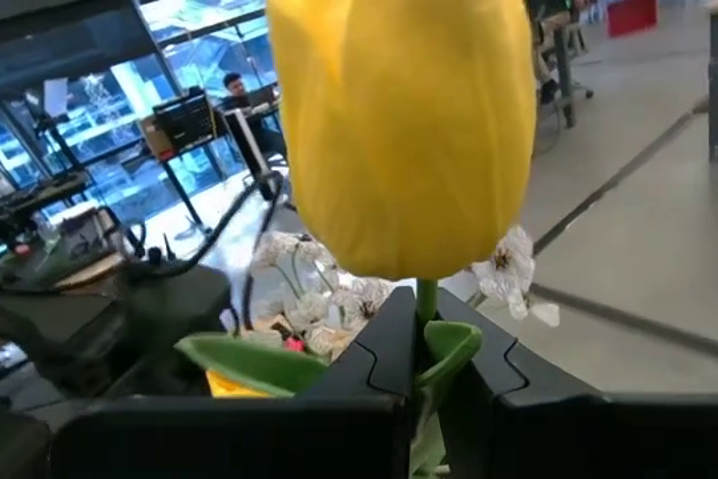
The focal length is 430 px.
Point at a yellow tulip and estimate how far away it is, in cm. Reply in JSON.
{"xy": [403, 127], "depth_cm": 6.9}
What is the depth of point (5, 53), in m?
3.948
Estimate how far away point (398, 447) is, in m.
0.035
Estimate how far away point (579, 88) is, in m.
3.871
